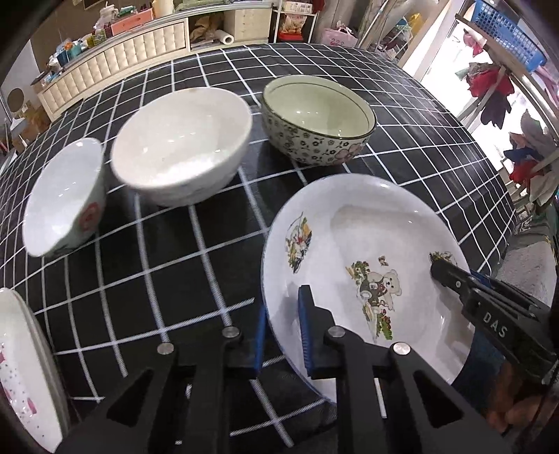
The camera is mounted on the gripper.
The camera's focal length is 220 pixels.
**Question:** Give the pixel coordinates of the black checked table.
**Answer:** (195,251)

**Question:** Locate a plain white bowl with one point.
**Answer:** (181,143)

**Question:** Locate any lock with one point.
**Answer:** I can't spot any lock.

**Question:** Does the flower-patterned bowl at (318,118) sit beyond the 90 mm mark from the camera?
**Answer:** Yes.

